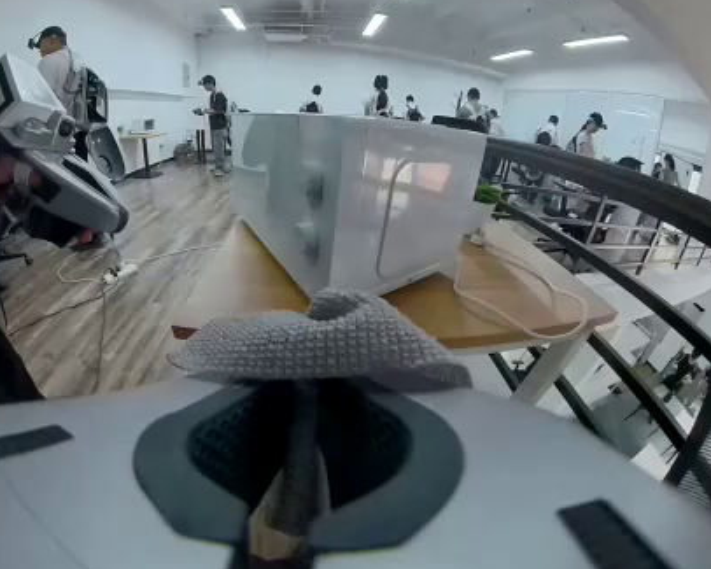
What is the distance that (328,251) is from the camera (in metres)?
0.303

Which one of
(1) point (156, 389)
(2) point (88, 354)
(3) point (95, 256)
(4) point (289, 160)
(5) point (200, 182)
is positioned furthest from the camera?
(5) point (200, 182)

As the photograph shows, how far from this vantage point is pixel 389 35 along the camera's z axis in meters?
4.064

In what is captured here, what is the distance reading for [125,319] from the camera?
3.811 ft

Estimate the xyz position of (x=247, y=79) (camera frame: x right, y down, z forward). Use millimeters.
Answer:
(-2155, -4186, 4103)

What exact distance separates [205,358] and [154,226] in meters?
2.740

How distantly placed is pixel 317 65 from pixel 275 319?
6129 millimetres

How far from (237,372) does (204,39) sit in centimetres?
672.1

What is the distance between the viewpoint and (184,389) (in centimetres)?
7.1

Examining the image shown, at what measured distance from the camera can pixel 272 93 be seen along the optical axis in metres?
4.358

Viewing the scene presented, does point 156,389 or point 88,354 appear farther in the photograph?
point 88,354

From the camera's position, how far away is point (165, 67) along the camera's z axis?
2.824 meters

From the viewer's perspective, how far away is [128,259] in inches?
61.55

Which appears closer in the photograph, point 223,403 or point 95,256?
point 223,403

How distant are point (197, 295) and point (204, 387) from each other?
1.142ft

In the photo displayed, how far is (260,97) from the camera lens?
4343 mm

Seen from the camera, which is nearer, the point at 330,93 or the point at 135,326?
the point at 135,326

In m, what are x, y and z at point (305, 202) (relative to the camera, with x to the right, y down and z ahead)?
(-0.061, -0.102, 0.313)

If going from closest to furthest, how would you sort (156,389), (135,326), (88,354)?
(156,389) < (88,354) < (135,326)

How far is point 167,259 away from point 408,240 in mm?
1965

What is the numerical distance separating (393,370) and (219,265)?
1.420ft

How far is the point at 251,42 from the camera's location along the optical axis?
3.694 meters

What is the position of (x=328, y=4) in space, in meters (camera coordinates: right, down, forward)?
(-0.297, -4.986, 3.115)
